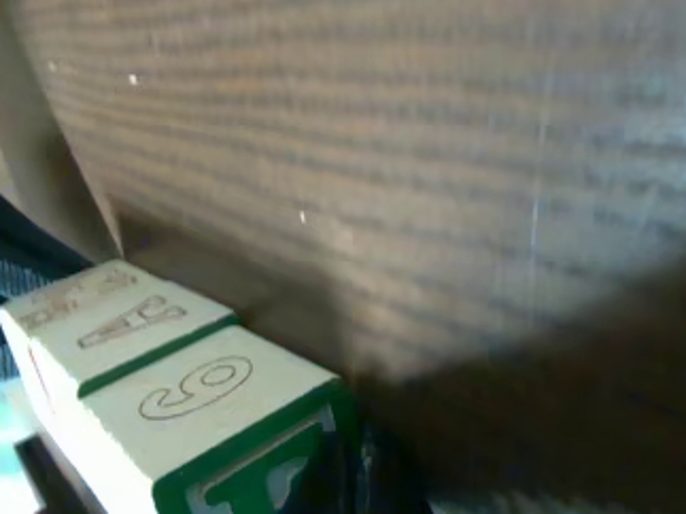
- the depth at the spot at (243, 498)? [inches]
- about 3.5 inches
- Distance from camera to the spot at (372, 175): does it exceed 6 inches?
- no
- For the log: distance between the spot at (372, 175) and the spot at (243, 498)? [inches]
- about 1.8 inches
- Not the pixel distance, the real one: how far is the spot at (672, 105) from the spot at (476, 185)? [inches]
- about 0.8 inches
- camera distance: the spot at (430, 400) less than the spot at (667, 151)?
- no
- how far apart the spot at (430, 400) and the spot at (667, 151)
[inches]
- about 1.7 inches
- If you measured from the camera, how much farther would the spot at (73, 427) be than the spot at (476, 185)? [inches]
- about 2.2 inches
